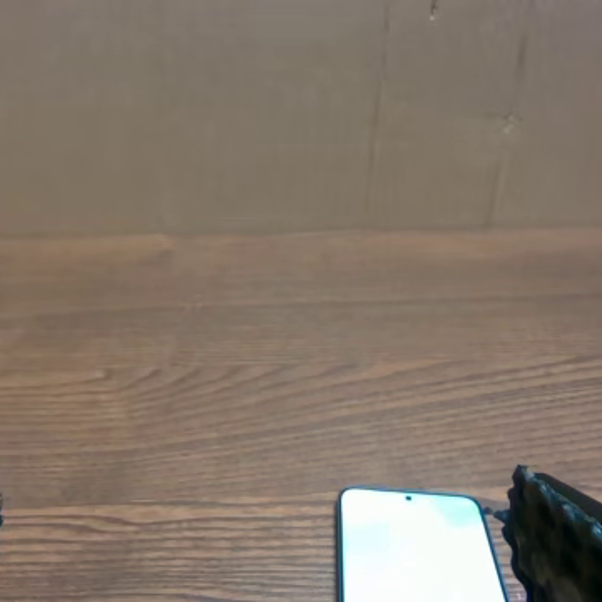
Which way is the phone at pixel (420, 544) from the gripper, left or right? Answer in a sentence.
Relative to the end effector, the phone at pixel (420, 544) falls on the right.
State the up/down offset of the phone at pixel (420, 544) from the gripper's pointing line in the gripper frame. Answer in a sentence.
The up/down move of the end effector in its own frame that lines it up with the phone at pixel (420, 544) is 15.2 cm down.
